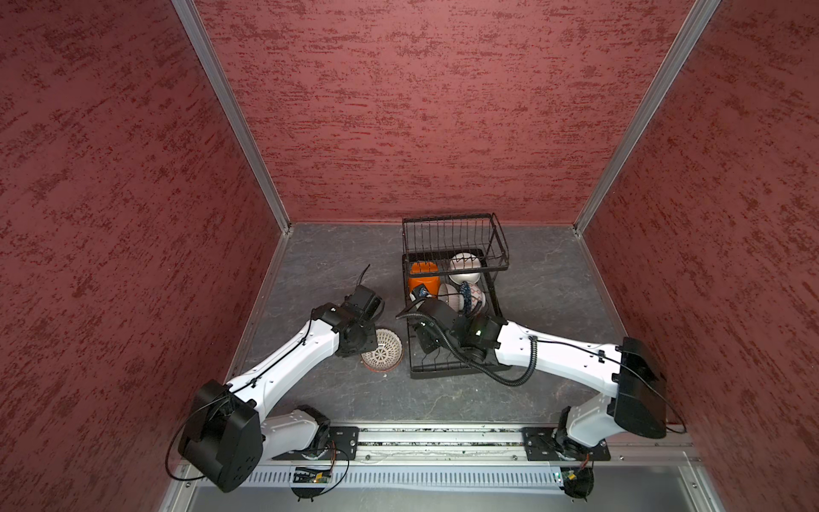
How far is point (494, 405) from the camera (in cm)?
81.4
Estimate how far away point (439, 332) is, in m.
0.570
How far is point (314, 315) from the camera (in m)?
0.578
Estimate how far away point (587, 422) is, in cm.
57.4
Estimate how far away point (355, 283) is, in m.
1.063
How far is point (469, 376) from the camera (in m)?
0.860
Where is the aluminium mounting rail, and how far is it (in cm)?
(377, 444), 76.4 cm
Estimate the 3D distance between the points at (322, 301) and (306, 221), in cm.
40.4
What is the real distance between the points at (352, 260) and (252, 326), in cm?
38.5
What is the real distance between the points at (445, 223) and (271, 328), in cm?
62.7
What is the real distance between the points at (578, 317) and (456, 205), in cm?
57.5
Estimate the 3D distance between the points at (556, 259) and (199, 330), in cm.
113.7
